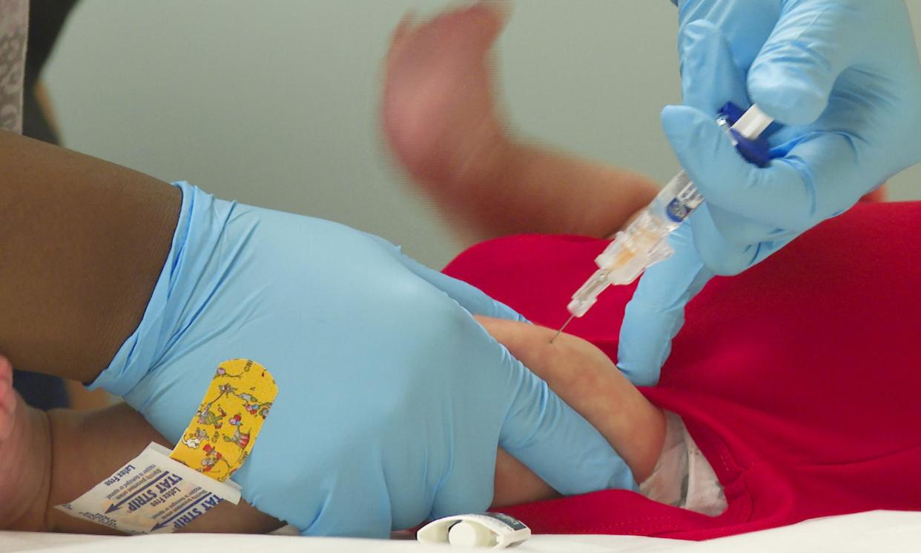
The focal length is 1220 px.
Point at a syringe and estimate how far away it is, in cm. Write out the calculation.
Position in the image: (666, 214)
Edges: (550, 339), (764, 113)
Span in pixels = √((764 - 550)² + (339 - 113)²) = 311 px
Actual span ≈ 11.4 cm
Distance = focal length · actual span / span in pixels = 1220 · 11.4 / 311 = 44.7 cm
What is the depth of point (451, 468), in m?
0.453
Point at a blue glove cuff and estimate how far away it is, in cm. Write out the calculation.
Position in the image: (167, 290)
Edges: (118, 395), (212, 196)
Span in pixels = √((212 - 118)² + (395 - 196)²) = 220 px
Actual span ≈ 8.0 cm
Distance = focal length · actual span / span in pixels = 1220 · 8.0 / 220 = 44.4 cm
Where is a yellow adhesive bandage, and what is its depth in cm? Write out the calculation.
Position in the image: (228, 419)
Edges: (198, 471), (258, 363)
Span in pixels = √((258 - 198)² + (471 - 363)²) = 124 px
Actual span ≈ 4.4 cm
Distance = focal length · actual span / span in pixels = 1220 · 4.4 / 124 = 43.3 cm
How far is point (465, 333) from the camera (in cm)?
44.9
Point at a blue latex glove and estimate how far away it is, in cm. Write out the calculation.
Position in the image: (348, 374)
Edges: (156, 286), (632, 485)
Span in pixels = √((632 - 156)² + (485 - 286)²) = 516 px
Actual span ≈ 18.8 cm
Distance = focal length · actual span / span in pixels = 1220 · 18.8 / 516 = 44.4 cm
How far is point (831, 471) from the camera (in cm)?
48.3
